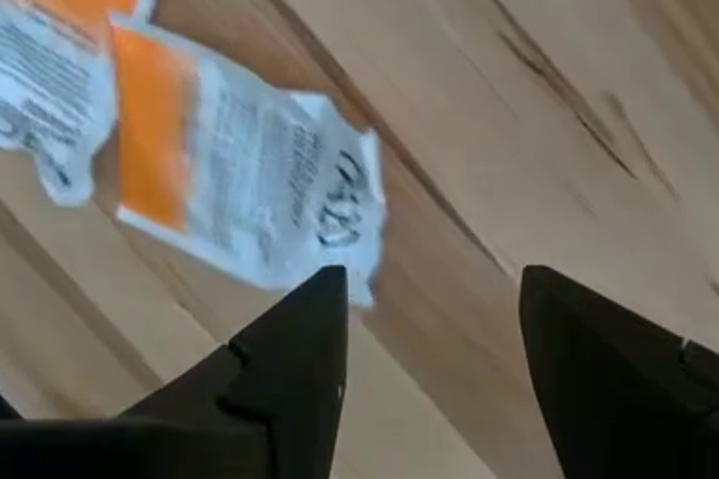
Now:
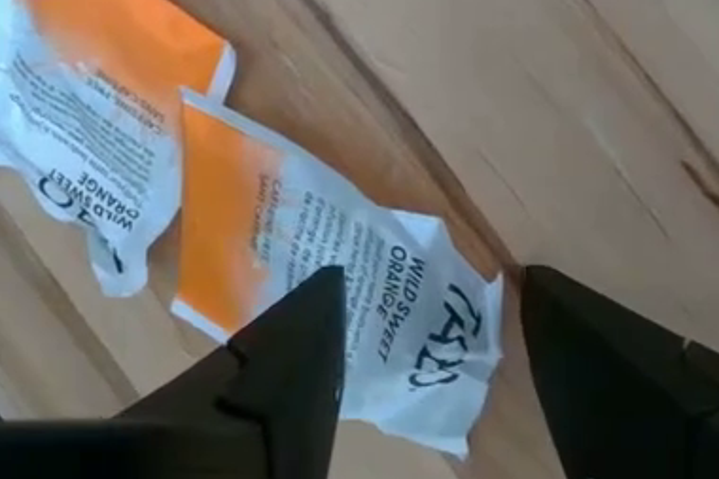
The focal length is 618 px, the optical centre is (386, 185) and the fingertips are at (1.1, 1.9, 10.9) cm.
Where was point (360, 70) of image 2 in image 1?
out of view
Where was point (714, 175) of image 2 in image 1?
[523, 42]
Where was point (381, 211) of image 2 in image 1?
[281, 96]
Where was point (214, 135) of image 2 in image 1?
[142, 50]
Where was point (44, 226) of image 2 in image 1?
out of view
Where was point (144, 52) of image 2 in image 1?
out of view
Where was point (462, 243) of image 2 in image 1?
[343, 111]
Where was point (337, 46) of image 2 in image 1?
out of view
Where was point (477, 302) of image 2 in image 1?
[361, 160]
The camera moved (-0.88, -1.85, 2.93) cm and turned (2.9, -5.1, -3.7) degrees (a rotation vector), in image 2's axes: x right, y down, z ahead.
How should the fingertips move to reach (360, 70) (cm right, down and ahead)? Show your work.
Match in image 1: out of view, so can't triangulate
Depth by eye ~ 11.3 cm
Right of the camera = (x - centre x) * depth / focal length = (360 - 386) * 11.3 / 618 = -0.5 cm
Down from the camera = (y - centre y) * depth / focal length = (70 - 185) * 11.3 / 618 = -2.1 cm
Offset = (right, down, depth) - fingertips = (-0.5, -2.1, 11.3) - (1.1, 1.9, 10.9) = (-1.6, -4.0, 0.4) cm
Between the fingers? no
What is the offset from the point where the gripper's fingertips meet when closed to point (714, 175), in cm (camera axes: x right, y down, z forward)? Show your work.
Match in image 1: (523, 42)
Lens distortion: small
Without the rotation = (523, 42) rotated by (-2.9, 5.1, 3.7) degrees = (588, 83)
Disparity in x = 588 - 714 = -126 px
Pixels from centre = 588 - 386 = 202 px
Depth = (focal length * move right - pixels from centre * move ahead) / disparity = (618 * (-0.88) - 202 * 2.93) / (-126) = (-543.84 - 591.86) / (-126) = -1135.7 / (-126) = 9.0 cm
Right of the camera = (x - centre x) * depth / focal length = (714 - 386) * 9.0 / 618 = 4.8 cm
Down from the camera = (y - centre y) * depth / focal length = (175 - 185) * 9.0 / 618 = -0.1 cm
Offset = (right, down, depth) - fingertips = (4.8, -0.1, 9.0) - (1.1, 1.9, 10.9) = (3.7, -2.0, -1.9) cm
Between the fingers? no
